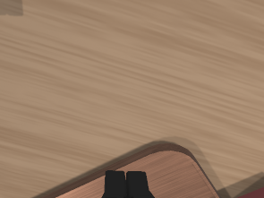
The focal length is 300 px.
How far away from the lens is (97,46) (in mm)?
224

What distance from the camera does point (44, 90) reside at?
0.239 metres

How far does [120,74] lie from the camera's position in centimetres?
23.7

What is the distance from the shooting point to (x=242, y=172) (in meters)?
0.297

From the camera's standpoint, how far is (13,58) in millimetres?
224

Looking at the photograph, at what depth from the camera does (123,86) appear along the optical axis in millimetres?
242

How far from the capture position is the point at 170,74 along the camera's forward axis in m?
0.239

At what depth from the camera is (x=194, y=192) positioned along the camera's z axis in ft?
0.997
